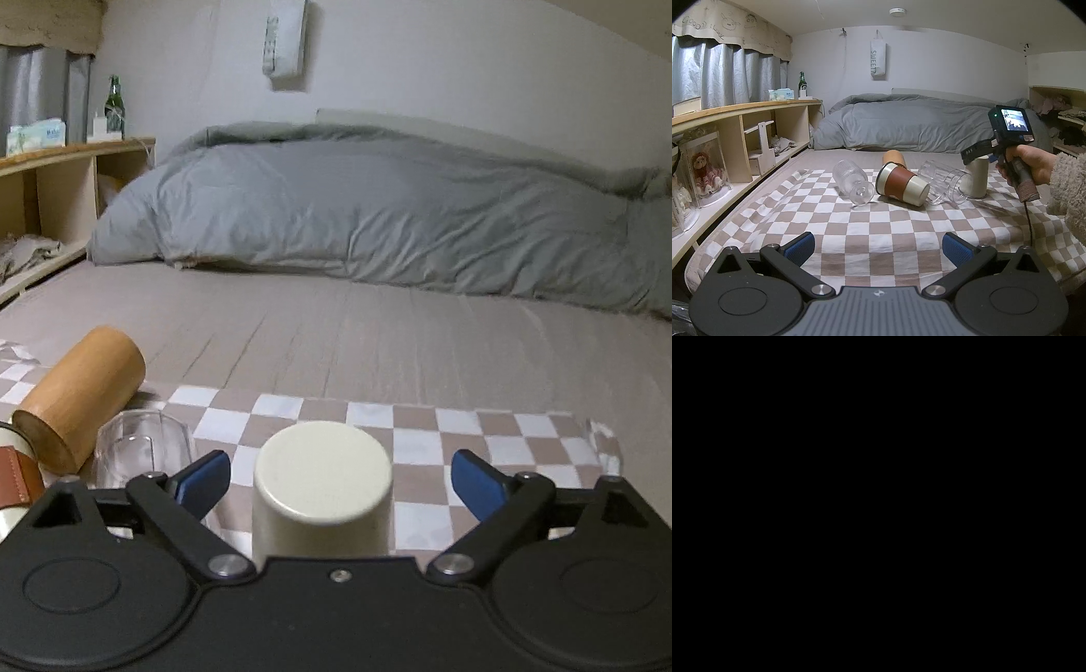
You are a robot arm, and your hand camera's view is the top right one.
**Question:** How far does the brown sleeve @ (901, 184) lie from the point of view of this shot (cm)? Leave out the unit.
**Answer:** 40.6

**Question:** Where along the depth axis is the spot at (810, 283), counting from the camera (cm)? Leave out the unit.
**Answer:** 6.4

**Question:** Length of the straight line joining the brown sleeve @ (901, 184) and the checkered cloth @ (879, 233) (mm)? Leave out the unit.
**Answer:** 121

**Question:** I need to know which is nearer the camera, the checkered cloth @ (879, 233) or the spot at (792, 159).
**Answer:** checkered cloth @ (879, 233)

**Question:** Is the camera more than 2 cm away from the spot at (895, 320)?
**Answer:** Yes

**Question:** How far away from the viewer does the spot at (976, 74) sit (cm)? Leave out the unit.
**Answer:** 128.8

